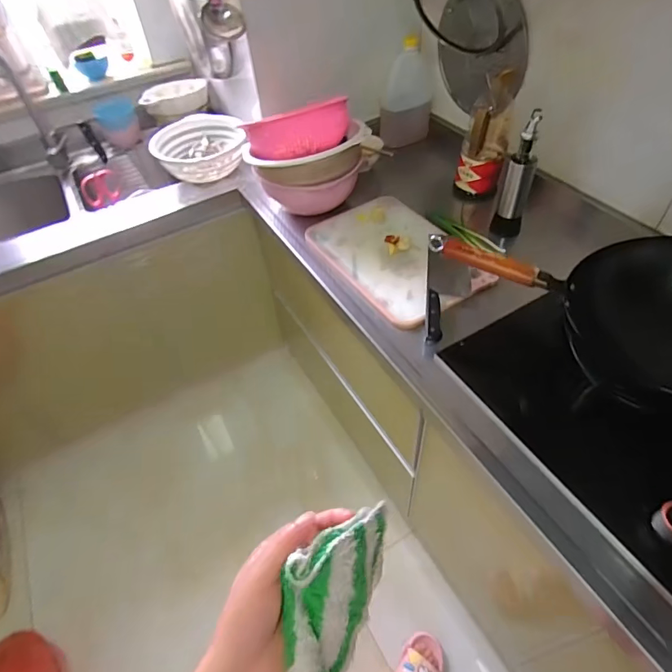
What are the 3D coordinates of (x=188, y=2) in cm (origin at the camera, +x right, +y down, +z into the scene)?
(-33.2, -74.8, 99.7)

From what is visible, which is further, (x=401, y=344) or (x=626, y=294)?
(x=401, y=344)

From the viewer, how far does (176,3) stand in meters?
1.041

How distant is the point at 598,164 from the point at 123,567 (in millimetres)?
1680

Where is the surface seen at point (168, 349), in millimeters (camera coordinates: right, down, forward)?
(-594, 49, 1573)

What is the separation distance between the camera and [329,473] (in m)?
1.454

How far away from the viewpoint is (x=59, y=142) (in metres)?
1.269

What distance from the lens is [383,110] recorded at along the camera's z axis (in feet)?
3.892

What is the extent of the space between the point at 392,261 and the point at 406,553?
83.8 cm

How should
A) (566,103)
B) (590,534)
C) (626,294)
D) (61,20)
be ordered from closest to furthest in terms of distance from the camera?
(590,534) → (626,294) → (566,103) → (61,20)

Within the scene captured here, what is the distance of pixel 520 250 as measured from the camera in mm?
1186

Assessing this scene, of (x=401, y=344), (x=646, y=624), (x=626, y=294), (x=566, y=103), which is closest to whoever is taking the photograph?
(x=646, y=624)

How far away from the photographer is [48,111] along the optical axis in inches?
48.47

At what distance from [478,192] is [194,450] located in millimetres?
1235

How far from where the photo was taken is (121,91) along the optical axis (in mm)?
1349

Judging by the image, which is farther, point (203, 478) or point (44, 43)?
point (203, 478)

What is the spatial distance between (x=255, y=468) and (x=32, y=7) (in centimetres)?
144.8

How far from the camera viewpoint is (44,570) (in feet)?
4.376

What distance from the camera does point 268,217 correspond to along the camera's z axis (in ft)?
3.426

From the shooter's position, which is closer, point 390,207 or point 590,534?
point 590,534

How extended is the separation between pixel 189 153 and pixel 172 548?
1.203 meters

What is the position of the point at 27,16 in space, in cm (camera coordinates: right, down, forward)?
(-79.3, -82.4, 114.5)
